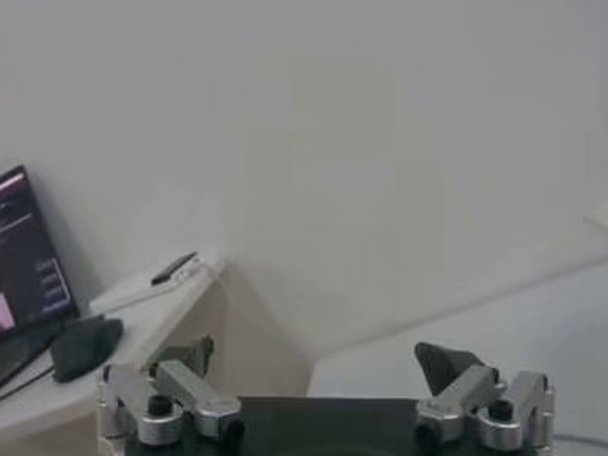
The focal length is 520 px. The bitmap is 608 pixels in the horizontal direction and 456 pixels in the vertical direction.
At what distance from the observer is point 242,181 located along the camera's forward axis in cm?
73.0

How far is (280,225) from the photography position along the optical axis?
73.7 cm

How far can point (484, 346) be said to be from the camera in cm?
61.9

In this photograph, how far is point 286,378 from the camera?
0.802m

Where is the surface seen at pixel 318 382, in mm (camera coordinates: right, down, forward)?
(19, 211, 710)

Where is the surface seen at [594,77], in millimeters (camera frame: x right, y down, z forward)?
(348, -179, 617)

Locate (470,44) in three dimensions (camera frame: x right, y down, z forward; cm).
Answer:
(20.4, -22.4, 63.0)

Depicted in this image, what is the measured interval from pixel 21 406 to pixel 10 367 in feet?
0.526

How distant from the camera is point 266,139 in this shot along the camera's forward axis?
708 millimetres

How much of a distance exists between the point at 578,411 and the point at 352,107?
42.5cm

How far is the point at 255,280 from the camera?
767mm

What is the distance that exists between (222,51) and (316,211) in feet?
0.821

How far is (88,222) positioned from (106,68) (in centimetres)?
23.4

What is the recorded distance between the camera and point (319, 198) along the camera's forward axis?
2.352 feet

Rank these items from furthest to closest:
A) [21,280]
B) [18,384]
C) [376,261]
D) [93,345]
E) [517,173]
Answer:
[21,280] > [376,261] > [517,173] > [18,384] > [93,345]

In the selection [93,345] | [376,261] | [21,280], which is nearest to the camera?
[93,345]

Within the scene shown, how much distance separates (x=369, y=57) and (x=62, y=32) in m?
0.435

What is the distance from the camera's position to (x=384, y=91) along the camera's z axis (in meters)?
0.663

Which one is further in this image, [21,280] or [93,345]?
[21,280]

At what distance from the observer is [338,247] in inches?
28.74

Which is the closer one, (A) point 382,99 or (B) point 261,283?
(A) point 382,99

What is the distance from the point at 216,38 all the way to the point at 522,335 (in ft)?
1.754
